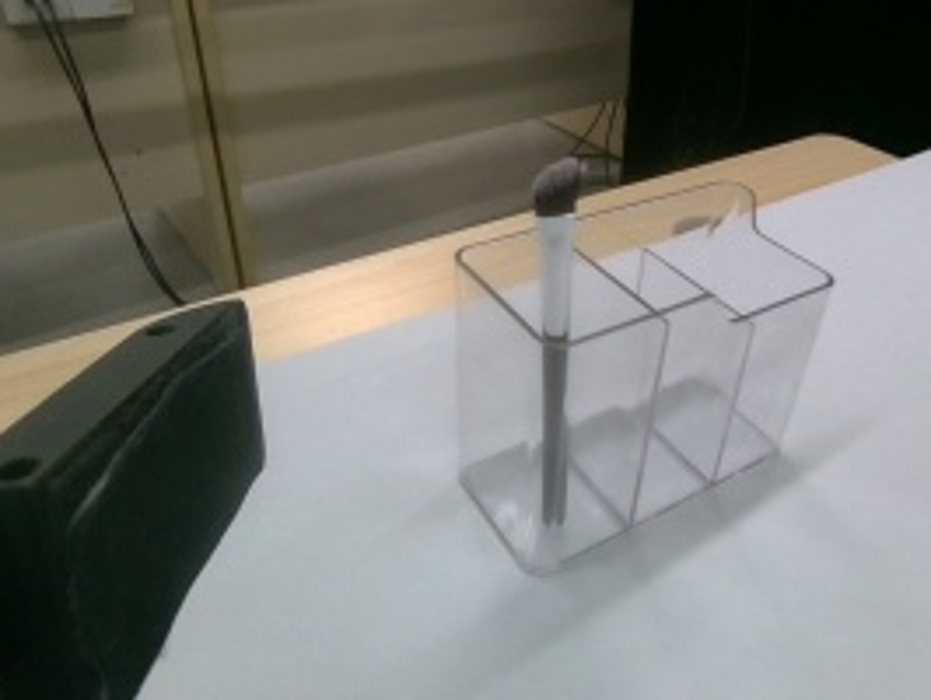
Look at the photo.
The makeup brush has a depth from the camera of 6.9 inches.
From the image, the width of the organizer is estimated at 5.3 inches.
